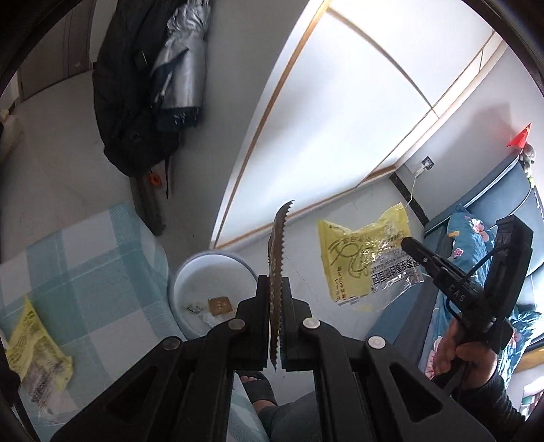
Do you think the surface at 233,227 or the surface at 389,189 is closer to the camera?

surface at 233,227

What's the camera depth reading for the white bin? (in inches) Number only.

20.1

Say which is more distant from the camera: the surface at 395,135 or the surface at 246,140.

surface at 395,135

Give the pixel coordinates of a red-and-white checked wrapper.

No red-and-white checked wrapper visible.

